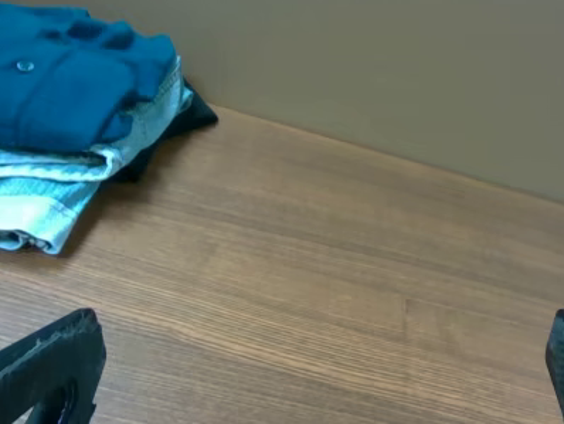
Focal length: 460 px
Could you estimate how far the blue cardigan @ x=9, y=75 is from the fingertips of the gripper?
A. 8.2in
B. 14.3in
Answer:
B
